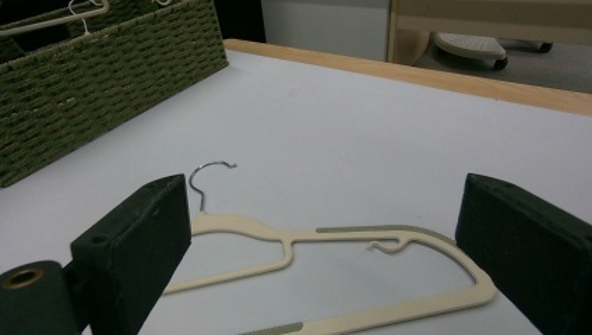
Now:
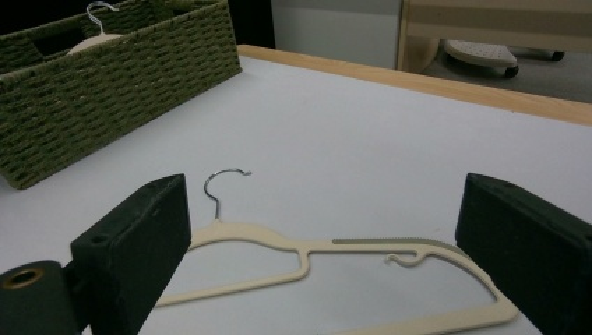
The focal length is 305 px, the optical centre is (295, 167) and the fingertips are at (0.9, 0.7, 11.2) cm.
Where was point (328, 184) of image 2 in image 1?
[314, 175]
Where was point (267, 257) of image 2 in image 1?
[251, 247]
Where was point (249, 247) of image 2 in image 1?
[233, 238]
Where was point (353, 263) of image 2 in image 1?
[337, 251]
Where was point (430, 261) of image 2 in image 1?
[412, 247]
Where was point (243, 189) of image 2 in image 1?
[229, 181]
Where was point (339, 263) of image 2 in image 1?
[323, 251]
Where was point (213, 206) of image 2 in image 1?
[198, 199]
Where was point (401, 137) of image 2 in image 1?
[387, 127]
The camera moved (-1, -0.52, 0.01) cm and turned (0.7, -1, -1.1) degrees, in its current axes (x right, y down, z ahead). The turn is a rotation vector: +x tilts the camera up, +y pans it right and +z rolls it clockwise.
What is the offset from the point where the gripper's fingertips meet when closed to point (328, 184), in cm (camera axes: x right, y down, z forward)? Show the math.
Same point in image 1: (314, 175)
Lens distortion: small
Without the rotation = (314, 175) rotated by (-0.7, 1, 1.1) degrees = (319, 179)
Parallax in x = 319 - 328 = -9 px, too small to triangulate
Estimated depth ≈ 30.7 cm
Right of the camera = (x - centre x) · depth / focal length = (328 - 295) · 30.7 / 305 = 3.3 cm
Down from the camera = (y - centre y) · depth / focal length = (184 - 167) · 30.7 / 305 = 1.7 cm
From the fingertips = (right, down, depth) - fingertips = (3.3, 1.7, 30.7) - (0.9, 0.7, 11.2) = (2.4, 1.0, 19.5) cm
Between the fingers? no
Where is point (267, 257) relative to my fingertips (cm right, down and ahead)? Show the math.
Same point in image 1: (251, 247)
Lens distortion: small
Without the rotation = (251, 247) rotated by (-0.7, 1, 1.1) degrees = (255, 250)
Parallax in x = 255 - 267 = -12 px
Pixels from centre = 255 - 295 = -40 px
Depth = (focal length · move right - pixels from centre · move ahead) / parallax = (305 · (-1) - (-40) · 0.01) / (-12) = (-305 - (-0.4)) / (-12) = -304.6 / (-12) = 25.4 cm
Right of the camera = (x - centre x) · depth / focal length = (267 - 295) · 25.4 / 305 = -2.3 cm
Down from the camera = (y - centre y) · depth / focal length = (257 - 167) · 25.4 / 305 = 7.5 cm
From the fingertips = (right, down, depth) - fingertips = (-2.3, 7.5, 25.4) - (0.9, 0.7, 11.2) = (-3.2, 6.8, 14.2) cm
Between the fingers? no
